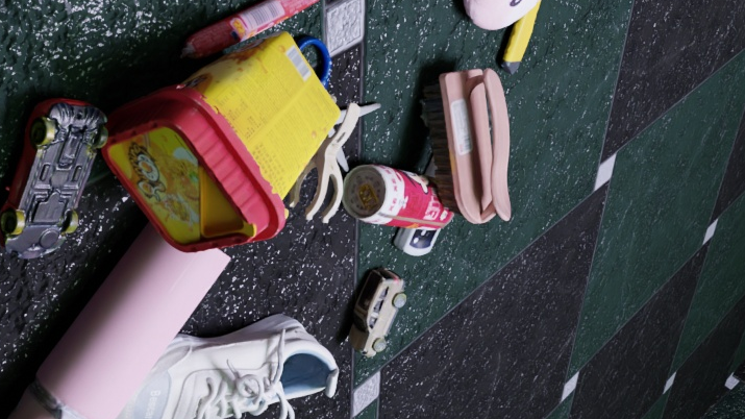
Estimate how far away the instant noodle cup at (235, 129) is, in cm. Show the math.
Opposite edges: (135, 201), (336, 102)
Actual size ≈ 14.9 cm
Apparent size = √((336 − 135)² + (201 − 102)²) = 224 px
Focal length ≈ 960 px
Depth = focal length × actual size / apparent size = 960 × 14.9 / 224 = 63.9 cm
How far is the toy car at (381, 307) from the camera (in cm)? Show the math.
Opposite edges: (393, 271), (358, 351)
Actual size ≈ 8.9 cm
Apparent size = √((393 − 358)² + (351 − 271)²) = 87 px
Depth = focal length × actual size / apparent size = 960 × 8.9 / 87 = 98.2 cm
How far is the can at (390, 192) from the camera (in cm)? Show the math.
Opposite edges: (342, 197), (453, 213)
Actual size ≈ 10.6 cm
Apparent size = √((453 − 342)² + (213 − 197)²) = 112 px
Depth = focal length × actual size / apparent size = 960 × 10.6 / 112 = 90.9 cm
